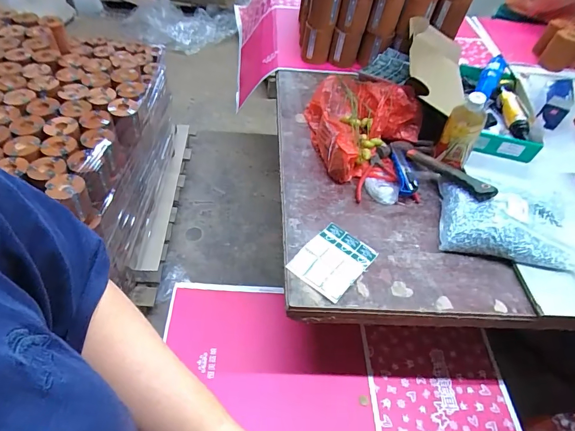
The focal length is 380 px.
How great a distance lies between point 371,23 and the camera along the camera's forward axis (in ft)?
3.580

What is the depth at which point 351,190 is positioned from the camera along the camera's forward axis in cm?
78.9

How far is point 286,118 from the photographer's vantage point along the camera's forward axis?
0.933 meters

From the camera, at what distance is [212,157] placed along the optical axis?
1840 mm

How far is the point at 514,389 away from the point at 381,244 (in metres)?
1.018

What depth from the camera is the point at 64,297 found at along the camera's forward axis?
0.810 ft

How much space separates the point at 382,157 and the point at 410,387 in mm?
484

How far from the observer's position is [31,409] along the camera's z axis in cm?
14.9

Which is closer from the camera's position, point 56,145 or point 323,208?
point 323,208

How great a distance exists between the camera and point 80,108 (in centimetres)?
97.8

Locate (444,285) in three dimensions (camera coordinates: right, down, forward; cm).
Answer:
(26.5, 11.9, 65.8)

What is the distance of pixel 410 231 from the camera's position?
731 millimetres

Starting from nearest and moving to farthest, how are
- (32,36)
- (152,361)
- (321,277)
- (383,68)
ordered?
(152,361) < (321,277) < (383,68) < (32,36)

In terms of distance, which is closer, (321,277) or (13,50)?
(321,277)

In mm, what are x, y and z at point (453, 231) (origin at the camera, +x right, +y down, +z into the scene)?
(300, 29, 706)

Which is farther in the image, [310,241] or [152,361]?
[310,241]

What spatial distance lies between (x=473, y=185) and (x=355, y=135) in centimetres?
26.1

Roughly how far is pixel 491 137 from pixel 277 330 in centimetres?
66.6

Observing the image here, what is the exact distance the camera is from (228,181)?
1778mm

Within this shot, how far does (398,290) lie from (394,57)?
704 mm

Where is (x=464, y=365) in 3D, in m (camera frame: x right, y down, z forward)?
(0.372, 0.317, 0.820)

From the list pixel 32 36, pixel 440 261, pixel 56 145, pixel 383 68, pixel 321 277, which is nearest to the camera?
pixel 321 277

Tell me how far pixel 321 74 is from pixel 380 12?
0.809 feet
